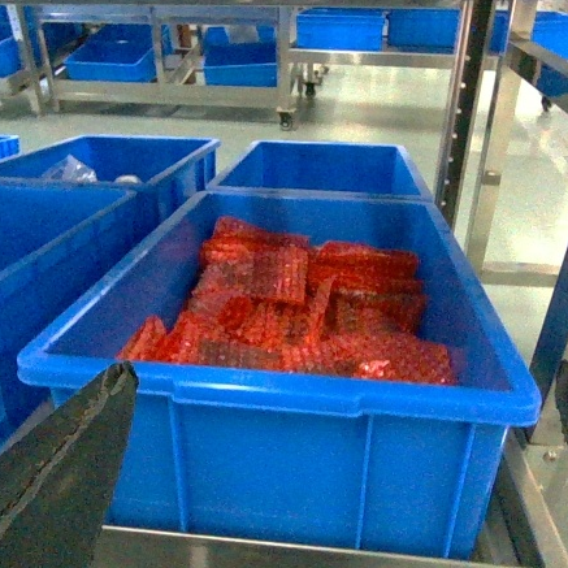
Q1. Looking at the gripper, is the large blue bin near (367, 464) off to its left or its right? Return JSON.
A1. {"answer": "right"}

Q2. What distance along the pointing axis separates the jaws from the large blue bin near (367, 464) (metres)? Return JSON.
A2. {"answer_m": 0.16}

Q3. My camera shows the large blue bin near (367, 464); should I move up or down in this frame to point straight at it? Return JSON.
A3. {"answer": "down"}

